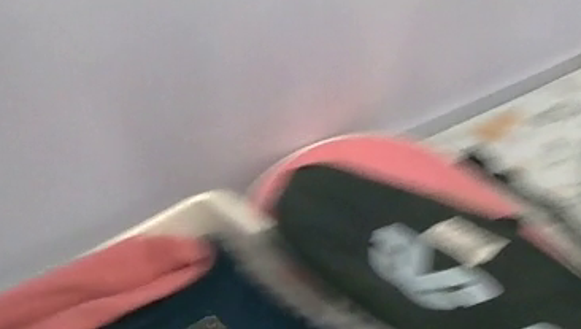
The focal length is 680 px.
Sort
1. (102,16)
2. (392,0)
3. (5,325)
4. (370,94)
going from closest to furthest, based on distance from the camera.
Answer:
(5,325) → (102,16) → (392,0) → (370,94)

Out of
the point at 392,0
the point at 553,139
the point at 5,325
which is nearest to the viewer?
the point at 5,325

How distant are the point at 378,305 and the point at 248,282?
0.386 ft

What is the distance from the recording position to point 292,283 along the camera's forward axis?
1.685 ft

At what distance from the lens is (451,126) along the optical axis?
30.65 inches

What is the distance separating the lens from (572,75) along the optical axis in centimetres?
86.6

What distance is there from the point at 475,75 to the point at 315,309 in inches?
16.47

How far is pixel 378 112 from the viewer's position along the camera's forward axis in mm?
736

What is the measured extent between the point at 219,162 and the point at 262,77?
8.7 cm

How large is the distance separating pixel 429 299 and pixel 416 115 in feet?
0.992

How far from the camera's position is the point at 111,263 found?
1.677 ft

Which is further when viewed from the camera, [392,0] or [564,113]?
[564,113]

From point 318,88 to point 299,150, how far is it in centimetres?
6.8

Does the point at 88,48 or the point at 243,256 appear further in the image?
the point at 243,256

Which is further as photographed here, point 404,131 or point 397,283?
point 404,131

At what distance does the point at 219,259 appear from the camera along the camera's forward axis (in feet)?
1.791

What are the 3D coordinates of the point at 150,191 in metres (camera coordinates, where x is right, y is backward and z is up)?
(-0.114, -0.614, -0.025)

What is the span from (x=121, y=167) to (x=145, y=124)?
0.040m

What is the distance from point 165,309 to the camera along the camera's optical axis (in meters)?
0.507

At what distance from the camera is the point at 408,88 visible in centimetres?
74.4

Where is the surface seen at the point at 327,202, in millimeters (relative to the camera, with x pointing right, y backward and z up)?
(32, -582, -32)

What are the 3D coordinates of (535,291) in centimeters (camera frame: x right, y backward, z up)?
(20.7, -54.9, -10.7)

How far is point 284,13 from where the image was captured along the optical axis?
23.31 inches
